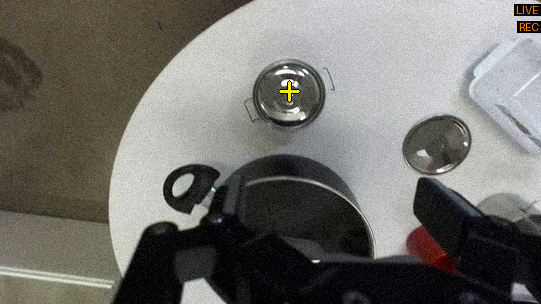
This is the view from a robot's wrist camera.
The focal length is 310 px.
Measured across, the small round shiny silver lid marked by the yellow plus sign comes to 97 mm.
